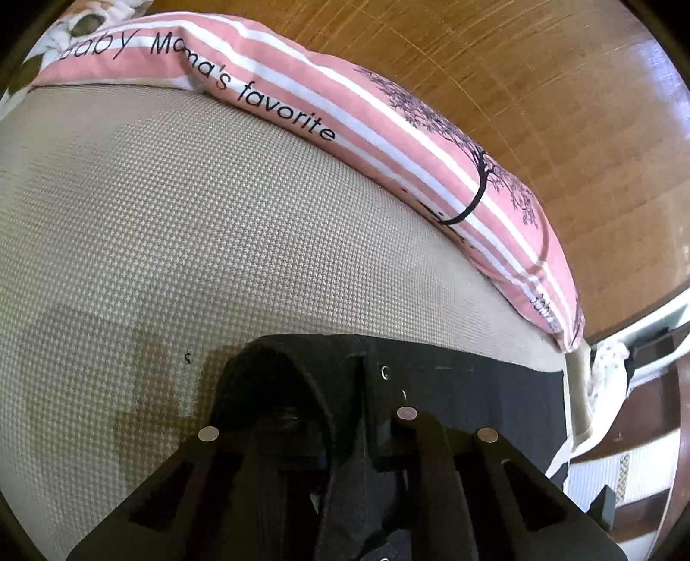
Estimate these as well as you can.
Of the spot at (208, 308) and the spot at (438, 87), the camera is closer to the spot at (208, 308).
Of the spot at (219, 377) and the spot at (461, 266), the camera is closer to the spot at (219, 377).
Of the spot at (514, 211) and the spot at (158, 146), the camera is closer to the spot at (158, 146).
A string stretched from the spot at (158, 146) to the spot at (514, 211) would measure 30 cm.
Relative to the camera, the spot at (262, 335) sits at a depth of 11 cm.
